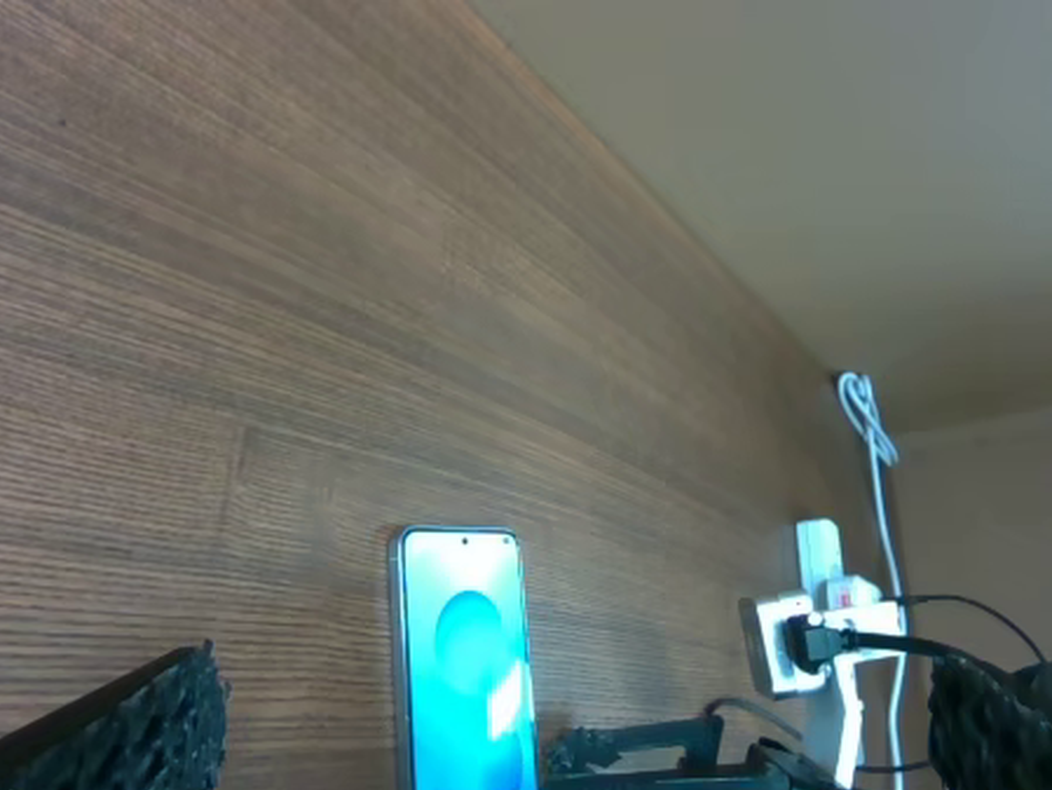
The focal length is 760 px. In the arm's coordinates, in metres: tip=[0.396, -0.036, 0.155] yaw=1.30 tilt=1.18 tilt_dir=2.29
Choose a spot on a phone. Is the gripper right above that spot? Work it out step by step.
Phone: pixel (462, 683)
Where the gripper would land: (35, 724)
Error right in the picture: about 0.143 m
Error up in the picture: about 0.023 m
Picture right, in the arm's axes = (cos(yaw), sin(yaw)) = (cos(1.30), sin(1.30)) = (0.267, 0.964)
Picture up, in the arm's axes = (-sin(yaw), cos(yaw)) = (-0.964, 0.267)
Move = error right * picture right + error up * picture up = 0.143 * (0.267, 0.964) + 0.023 * (-0.964, 0.267) = (0.016, 0.144) m
New position = tip + move = (0.396, -0.036) + (0.016, 0.144) = (0.412, 0.108) m
Distance to move = sqrt(0.016^2 + 0.144^2) = 0.145 m
Lined up (within 0.02 m)? 0.145 >= 0.02, so no
